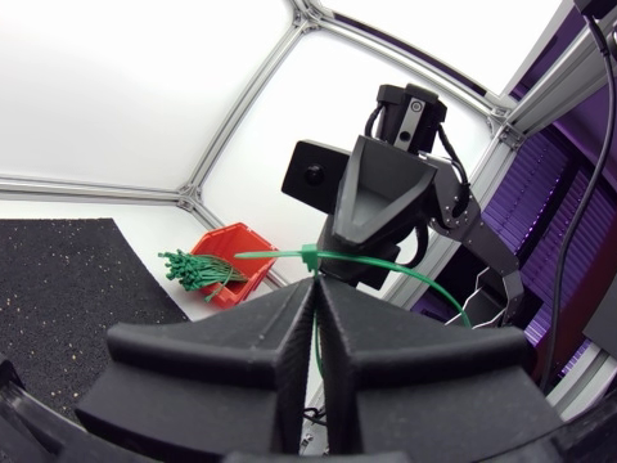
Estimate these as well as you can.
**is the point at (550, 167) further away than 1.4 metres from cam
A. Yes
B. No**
A. Yes

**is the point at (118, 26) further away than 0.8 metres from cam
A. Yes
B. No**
B. No

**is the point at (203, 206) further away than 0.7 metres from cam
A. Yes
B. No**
A. Yes

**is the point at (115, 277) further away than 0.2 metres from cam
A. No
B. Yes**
B. Yes

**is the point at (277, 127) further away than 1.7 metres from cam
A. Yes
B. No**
B. No

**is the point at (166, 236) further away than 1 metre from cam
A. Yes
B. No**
B. No

